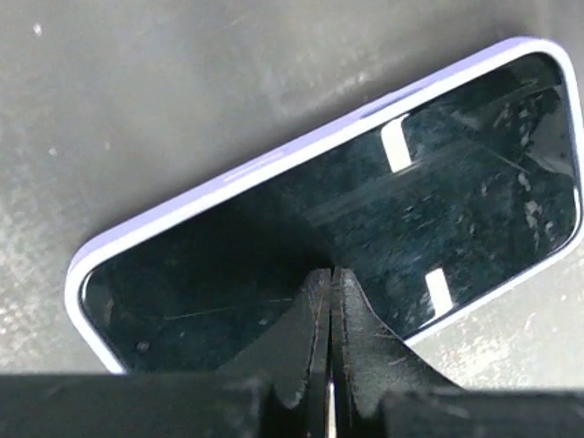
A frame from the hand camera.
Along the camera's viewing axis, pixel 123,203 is 6 inches out.
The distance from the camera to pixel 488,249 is 6 inches.
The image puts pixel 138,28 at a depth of 5 inches.
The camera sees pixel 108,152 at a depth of 5 inches.
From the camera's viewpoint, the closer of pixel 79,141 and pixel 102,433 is pixel 102,433.
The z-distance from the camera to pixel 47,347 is 6 inches.
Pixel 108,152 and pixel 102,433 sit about 4 inches from each other.
